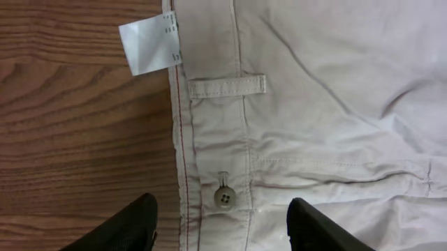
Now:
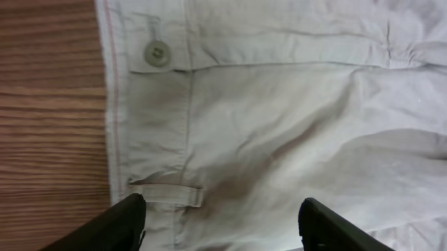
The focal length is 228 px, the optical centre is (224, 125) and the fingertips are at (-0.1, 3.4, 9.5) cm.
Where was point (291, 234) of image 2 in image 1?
out of view
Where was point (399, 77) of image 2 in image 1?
[438, 206]
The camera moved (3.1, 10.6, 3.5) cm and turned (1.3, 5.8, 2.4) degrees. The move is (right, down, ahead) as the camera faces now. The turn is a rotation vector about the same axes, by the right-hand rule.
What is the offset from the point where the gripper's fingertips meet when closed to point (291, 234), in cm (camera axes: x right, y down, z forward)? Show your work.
Match in image 1: out of view, so can't triangulate
Estimated depth ~ 15.1 cm
Right of the camera = (x - centre x) * depth / focal length = (291 - 224) * 15.1 / 228 = 4.4 cm
Down from the camera = (y - centre y) * depth / focal length = (234 - 125) * 15.1 / 228 = 7.2 cm
Offset = (right, down, depth) - fingertips = (4.4, 7.2, 15.1) - (-0.1, 3.4, 9.5) = (4.5, 3.8, 5.6) cm
Between the fingers? no
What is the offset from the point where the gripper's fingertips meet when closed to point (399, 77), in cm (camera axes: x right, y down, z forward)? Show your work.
Match in image 1: (438, 206)
Lens distortion: small
Without the rotation = (438, 206) rotated by (-1.3, -5.8, -2.4) degrees = (403, 197)
Parallax in y = 197 - 77 = 120 px
Pixels from centre = 197 - 125 = 72 px
Depth = (focal length * move down - pixels from centre * move ahead) / parallax = (228 * 10.6 - 72 * 3.5) / 120 = (2416.8 - 252) / 120 = 2164.8 / 120 = 18.0 cm
Right of the camera ~ 14.0 cm
Down from the camera ~ -4.0 cm
Offset = (right, down, depth) - fingertips = (14.0, -4.0, 18.0) - (-0.1, 3.4, 9.5) = (14.1, -7.4, 8.5) cm
Between the fingers? no
